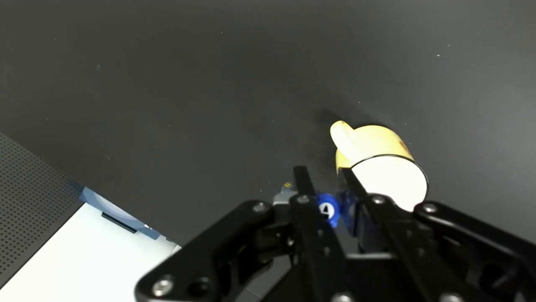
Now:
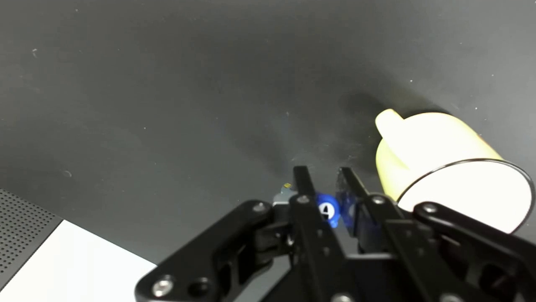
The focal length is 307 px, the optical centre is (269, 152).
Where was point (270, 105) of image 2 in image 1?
[261, 114]
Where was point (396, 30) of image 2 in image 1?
[347, 68]
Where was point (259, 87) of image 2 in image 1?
[253, 100]
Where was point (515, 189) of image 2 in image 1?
[414, 177]
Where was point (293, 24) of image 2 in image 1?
[278, 60]
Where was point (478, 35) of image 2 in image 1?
[402, 74]
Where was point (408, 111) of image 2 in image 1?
[358, 123]
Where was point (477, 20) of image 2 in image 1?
[401, 65]
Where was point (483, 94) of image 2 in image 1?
[409, 114]
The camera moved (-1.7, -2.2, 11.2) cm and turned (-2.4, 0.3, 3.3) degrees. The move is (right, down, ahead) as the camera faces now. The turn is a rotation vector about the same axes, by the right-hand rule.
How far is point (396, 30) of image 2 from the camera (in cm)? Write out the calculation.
Same point in image 1: (347, 68)
Lens distortion: small
Corrected for the turn = (347, 68) rotated by (2.4, -0.3, -3.3) degrees = (341, 50)
Disparity in x = 341 - 396 = -55 px
Pixels from centre = 341 - 269 = 72 px
Depth = (focal length × move right - pixels from centre × move ahead) / disparity = (307 × (-1.7) - 72 × 11.2) / (-55) = (-521.9 - 806.4) / (-55) = -1328.3 / (-55) = 24.2 cm
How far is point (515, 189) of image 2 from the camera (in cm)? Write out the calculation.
Same point in image 1: (414, 177)
Lens distortion: small
Corrected for the turn = (414, 177) rotated by (2.4, -0.3, -3.3) degrees = (413, 156)
Disparity in x = 413 - 515 = -102 px
Pixels from centre = 413 - 269 = 144 px
Depth = (focal length × move right - pixels from centre × move ahead) / disparity = (307 × (-1.7) - 144 × 11.2) / (-102) = (-521.9 - 1612.8) / (-102) = -2134.7 / (-102) = 20.9 cm
